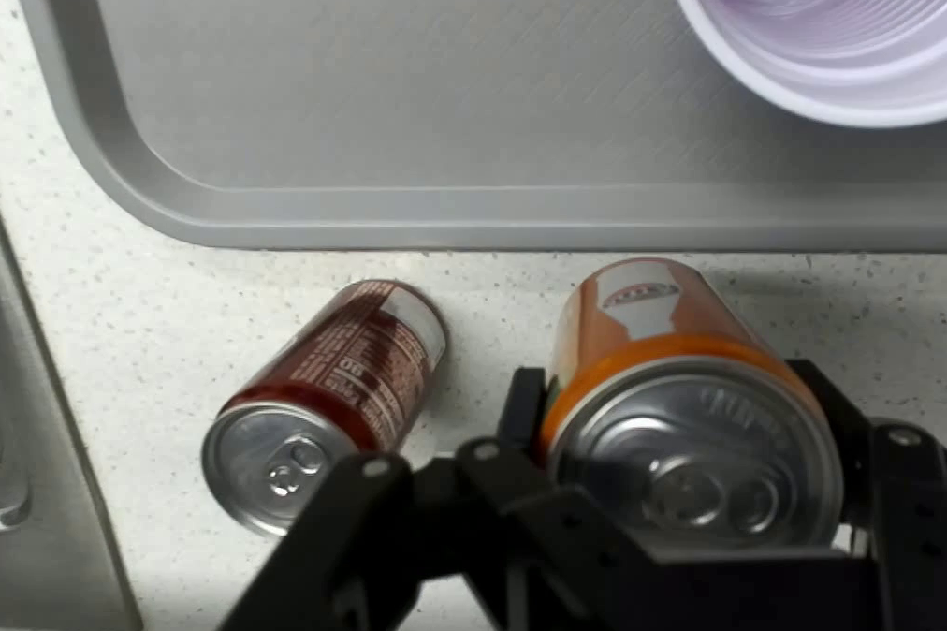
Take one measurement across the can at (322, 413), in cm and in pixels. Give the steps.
Actual size ≈ 10.9 cm
Opposite edges: (225, 509), (432, 307)
Size in pixels = sqrt((432 - 225)^2 + (509 - 307)^2) = 289 px
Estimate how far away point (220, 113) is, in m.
0.270
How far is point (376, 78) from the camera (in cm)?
25.7
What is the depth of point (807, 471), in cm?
13.3
